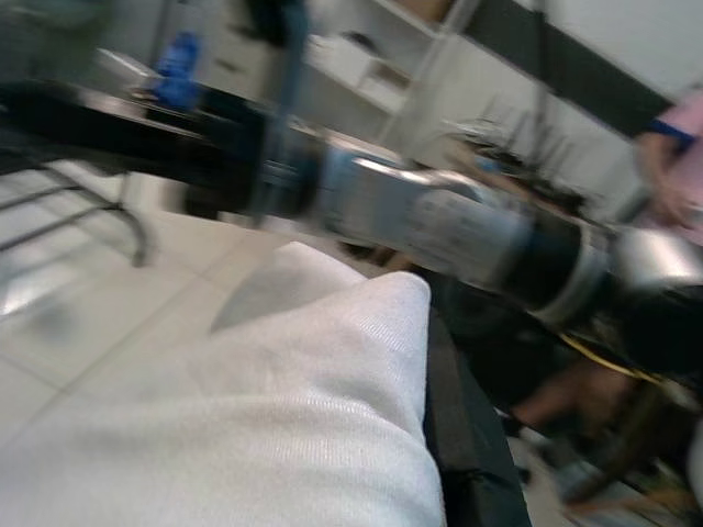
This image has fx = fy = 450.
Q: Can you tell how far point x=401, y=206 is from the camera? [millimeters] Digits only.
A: 265
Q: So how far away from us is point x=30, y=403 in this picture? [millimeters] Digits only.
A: 855
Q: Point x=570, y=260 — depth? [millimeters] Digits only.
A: 271
